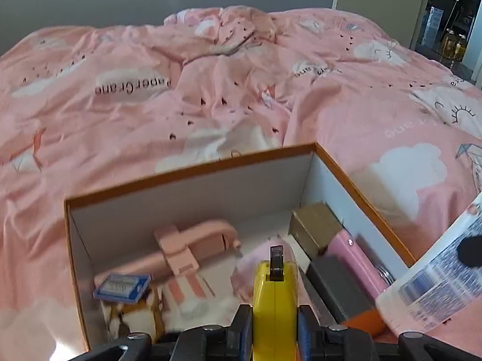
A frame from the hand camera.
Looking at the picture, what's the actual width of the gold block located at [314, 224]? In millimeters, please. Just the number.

56

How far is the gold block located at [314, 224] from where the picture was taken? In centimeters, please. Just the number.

40.0

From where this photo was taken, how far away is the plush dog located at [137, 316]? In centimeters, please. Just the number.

28.5

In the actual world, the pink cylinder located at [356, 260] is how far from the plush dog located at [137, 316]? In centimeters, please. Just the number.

22.4

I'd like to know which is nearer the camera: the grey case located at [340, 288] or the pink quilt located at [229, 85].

grey case

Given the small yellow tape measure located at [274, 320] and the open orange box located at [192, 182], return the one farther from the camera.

open orange box

